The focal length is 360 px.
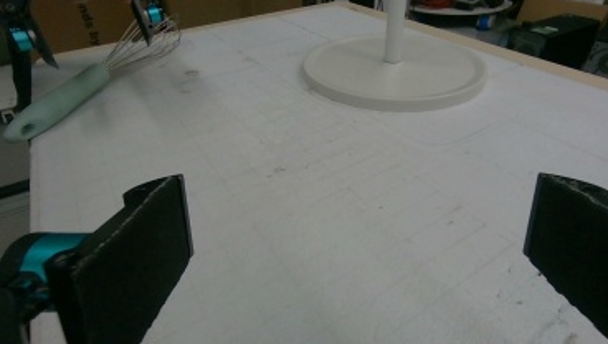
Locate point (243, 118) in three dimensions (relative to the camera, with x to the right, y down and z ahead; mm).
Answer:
(-57, -51, 343)

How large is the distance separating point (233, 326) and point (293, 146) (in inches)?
6.30

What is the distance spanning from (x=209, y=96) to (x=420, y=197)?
251mm

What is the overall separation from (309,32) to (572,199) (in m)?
0.540

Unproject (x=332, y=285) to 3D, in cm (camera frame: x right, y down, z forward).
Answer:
(1.5, 5.9, 18.7)

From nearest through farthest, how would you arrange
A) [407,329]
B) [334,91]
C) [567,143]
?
[407,329] → [567,143] → [334,91]

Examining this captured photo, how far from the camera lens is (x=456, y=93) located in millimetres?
340

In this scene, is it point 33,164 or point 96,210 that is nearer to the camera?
point 96,210

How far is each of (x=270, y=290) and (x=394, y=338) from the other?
6.6cm

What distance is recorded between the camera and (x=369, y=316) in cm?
17.2

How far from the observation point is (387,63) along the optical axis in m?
0.410

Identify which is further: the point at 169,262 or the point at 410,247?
the point at 410,247

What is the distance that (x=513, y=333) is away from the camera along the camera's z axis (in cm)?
16.0

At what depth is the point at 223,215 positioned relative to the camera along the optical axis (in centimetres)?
23.6

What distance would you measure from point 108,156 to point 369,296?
0.792 ft

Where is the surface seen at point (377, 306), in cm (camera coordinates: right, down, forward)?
(3.6, 6.7, 17.6)

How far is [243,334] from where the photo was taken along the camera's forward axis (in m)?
0.169

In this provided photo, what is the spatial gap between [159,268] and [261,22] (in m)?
0.619

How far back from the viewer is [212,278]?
0.643 ft

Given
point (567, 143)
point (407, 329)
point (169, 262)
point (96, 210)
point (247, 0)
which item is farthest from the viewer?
point (247, 0)

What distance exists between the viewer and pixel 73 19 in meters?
1.429

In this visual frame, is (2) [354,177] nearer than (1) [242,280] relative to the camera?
No

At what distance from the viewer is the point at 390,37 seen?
1.296 feet
